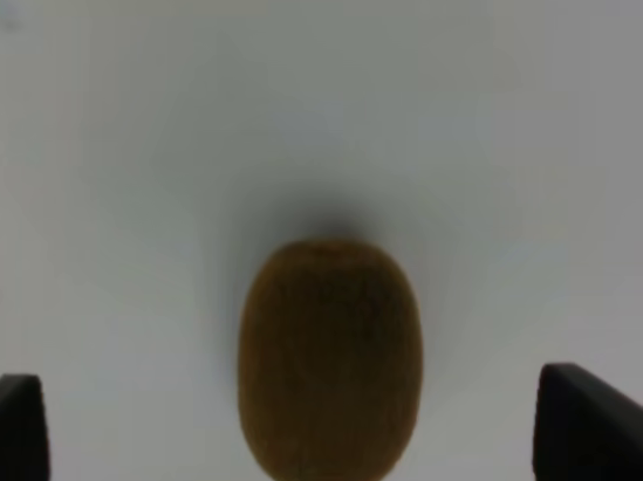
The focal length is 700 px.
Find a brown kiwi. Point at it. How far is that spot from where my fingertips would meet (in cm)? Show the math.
Where the fingertips would meet: pixel (296, 408), depth ≈ 12.0 cm
Brown kiwi: pixel (329, 371), depth ≈ 20.4 cm
Ahead = object depth - fingertip depth = 20.4 - 12.0 = 8.4 cm
Right of the fingertips ≈ 1.3 cm
Down from the fingertips ≈ 1.1 cm
Straight-line distance = sqrt(ahead^2 + right^2 + down^2) = sqrt(8.4^2 + 1.3^2 + 1.1^2) = 8.6 cm
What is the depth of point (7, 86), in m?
0.212
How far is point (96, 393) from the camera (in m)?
0.238
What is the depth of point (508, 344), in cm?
25.5
